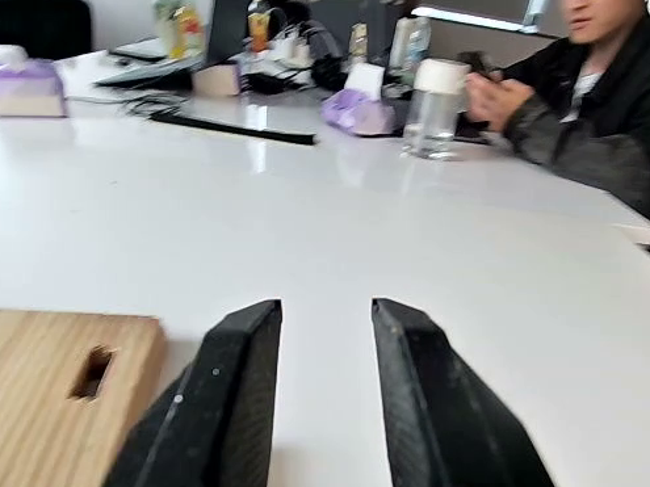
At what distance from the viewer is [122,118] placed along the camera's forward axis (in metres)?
0.67

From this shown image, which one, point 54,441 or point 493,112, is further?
point 493,112

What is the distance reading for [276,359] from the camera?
0.09 metres

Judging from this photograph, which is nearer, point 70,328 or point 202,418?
point 202,418

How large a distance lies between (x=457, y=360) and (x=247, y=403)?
3.7 cm

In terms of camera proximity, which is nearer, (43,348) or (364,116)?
(43,348)

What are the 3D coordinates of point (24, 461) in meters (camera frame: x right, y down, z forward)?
(-0.113, 0.082, 0.146)

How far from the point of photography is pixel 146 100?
0.78 m

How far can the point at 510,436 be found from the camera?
5.6 cm

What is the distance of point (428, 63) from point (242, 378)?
670mm

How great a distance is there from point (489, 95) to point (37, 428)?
771 mm

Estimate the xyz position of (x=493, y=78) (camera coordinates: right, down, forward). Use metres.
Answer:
(0.301, -0.294, 0.738)

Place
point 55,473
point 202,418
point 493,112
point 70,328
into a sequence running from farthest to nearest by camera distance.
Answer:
point 493,112 > point 70,328 > point 55,473 > point 202,418

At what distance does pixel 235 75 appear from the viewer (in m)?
0.88

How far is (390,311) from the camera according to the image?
0.08 metres

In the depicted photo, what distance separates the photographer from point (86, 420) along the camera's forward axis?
162 millimetres

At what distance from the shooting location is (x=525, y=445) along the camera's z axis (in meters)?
0.06

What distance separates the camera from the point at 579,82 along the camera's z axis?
0.85m

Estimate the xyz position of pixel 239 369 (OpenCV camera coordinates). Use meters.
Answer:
(-0.014, 0.021, 0.065)

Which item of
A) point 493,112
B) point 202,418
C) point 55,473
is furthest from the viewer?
point 493,112

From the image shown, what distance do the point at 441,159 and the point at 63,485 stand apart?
2.312 ft

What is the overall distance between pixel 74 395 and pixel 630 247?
57.9 cm

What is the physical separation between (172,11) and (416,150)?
26.18 inches
